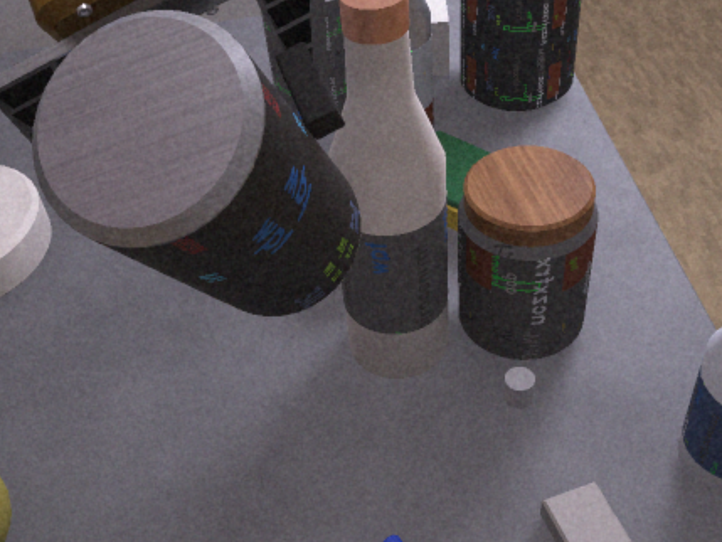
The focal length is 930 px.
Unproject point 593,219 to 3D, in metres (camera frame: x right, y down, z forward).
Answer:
(0.123, -0.027, 0.493)

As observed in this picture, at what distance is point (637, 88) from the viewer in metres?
1.948

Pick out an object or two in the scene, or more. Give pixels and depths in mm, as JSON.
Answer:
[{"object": "cap", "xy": [519, 387], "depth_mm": 509}, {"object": "bottle", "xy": [391, 189], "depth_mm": 440}]

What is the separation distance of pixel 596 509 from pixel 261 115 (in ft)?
0.997

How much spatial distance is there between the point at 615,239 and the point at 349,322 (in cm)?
19.5

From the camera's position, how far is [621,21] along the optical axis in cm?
213.4

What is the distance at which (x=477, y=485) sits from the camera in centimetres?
48.8

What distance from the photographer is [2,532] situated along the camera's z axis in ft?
1.498

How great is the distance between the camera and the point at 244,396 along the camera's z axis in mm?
541

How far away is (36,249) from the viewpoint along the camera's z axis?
0.622 meters

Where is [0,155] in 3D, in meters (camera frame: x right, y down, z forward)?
(-0.281, -0.090, 0.724)

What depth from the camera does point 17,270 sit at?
2.000 feet

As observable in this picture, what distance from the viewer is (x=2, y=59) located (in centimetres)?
82.3
